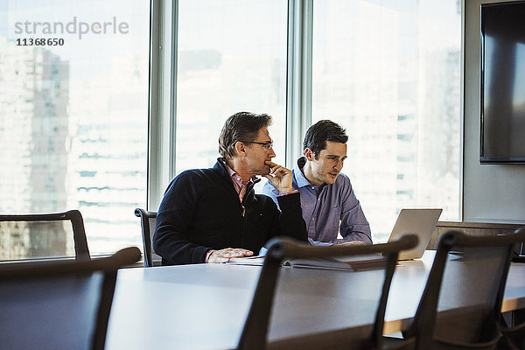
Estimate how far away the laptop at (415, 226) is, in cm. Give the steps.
Edge pixels: (422, 208), (401, 260)
Physical size: about 23.7 cm
Apparent size = sqrt((422 - 401)^2 + (260 - 208)^2) = 56 px
Focal length: about 630 px
Depth = focal length * physical size / apparent size = 630 * 23.7 / 56 = 266.6 cm
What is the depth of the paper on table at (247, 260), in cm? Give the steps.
Edge pixels: (226, 263), (263, 262)
Physical size: about 14.7 cm
Apparent size = sqrt((263 - 226)^2 + (263 - 262)^2) = 37 px
Depth = focal length * physical size / apparent size = 630 * 14.7 / 37 = 250.3 cm
